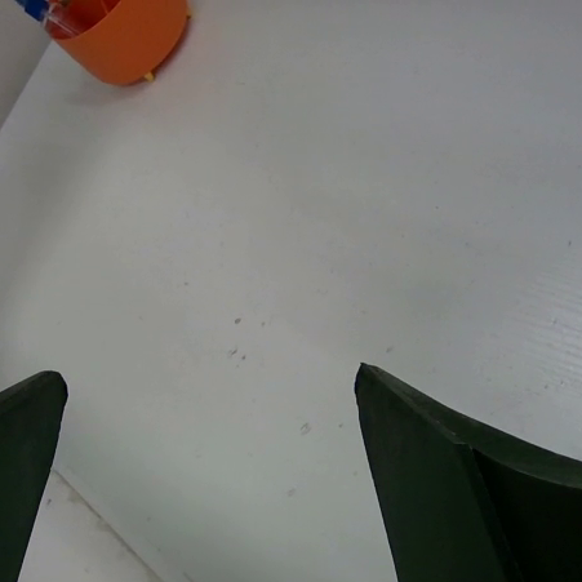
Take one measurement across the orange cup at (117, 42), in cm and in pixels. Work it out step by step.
True span ≈ 12.7 cm
Edge pixels: (57, 42), (177, 42)
Span in pixels = 177 − 57 = 120 px
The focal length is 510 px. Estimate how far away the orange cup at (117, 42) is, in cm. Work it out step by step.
Depth = focal length × true span ÷ span in pixels = 510 × 12.7 ÷ 120 = 54.0 cm
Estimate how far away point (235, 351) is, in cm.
42.5
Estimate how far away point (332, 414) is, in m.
0.37
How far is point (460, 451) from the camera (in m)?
0.08
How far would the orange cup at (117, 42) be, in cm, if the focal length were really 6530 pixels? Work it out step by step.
Depth = focal length × true span ÷ span in pixels = 6530 × 12.7 ÷ 120 = 691.1 cm
